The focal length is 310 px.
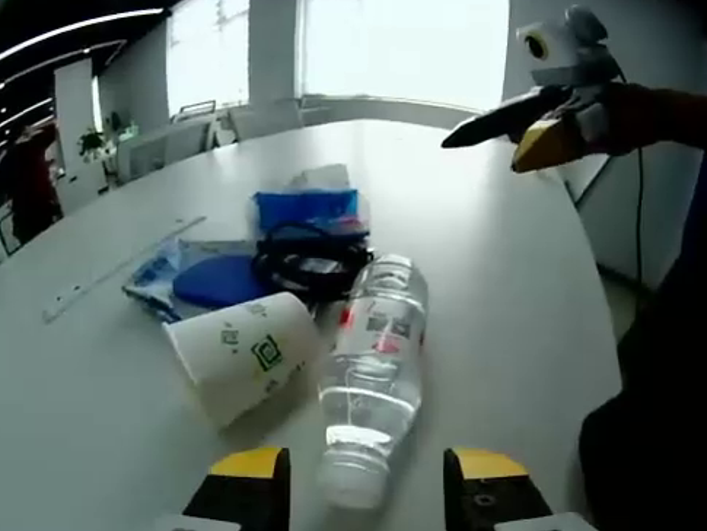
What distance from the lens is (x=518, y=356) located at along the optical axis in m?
0.233

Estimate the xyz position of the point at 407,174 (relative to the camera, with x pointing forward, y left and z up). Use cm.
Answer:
(64.5, -11.3, 19.9)

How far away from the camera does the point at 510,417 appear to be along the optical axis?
186mm

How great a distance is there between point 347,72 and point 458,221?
2.364 metres

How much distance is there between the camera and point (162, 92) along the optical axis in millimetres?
3278

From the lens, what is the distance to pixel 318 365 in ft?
0.785

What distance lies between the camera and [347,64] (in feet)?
7.175

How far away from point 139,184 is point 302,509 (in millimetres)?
1115

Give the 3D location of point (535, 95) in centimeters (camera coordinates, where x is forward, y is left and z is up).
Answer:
(22.7, -16.7, 17.1)

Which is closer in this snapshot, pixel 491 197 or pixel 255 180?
pixel 491 197

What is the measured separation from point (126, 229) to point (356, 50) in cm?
231.7

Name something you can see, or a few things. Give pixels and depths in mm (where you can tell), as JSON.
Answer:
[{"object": "white counter", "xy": [47, 416]}, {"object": "tipped paper cup", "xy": [244, 355], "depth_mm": 165}, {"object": "clear plastic water bottle", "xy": [368, 380]}]

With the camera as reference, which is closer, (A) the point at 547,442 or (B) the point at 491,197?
(A) the point at 547,442

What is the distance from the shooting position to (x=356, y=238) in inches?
14.24

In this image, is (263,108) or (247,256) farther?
(263,108)

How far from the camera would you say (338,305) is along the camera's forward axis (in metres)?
0.288

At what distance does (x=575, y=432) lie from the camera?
16.4 centimetres

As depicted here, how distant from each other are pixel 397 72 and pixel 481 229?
2138 millimetres
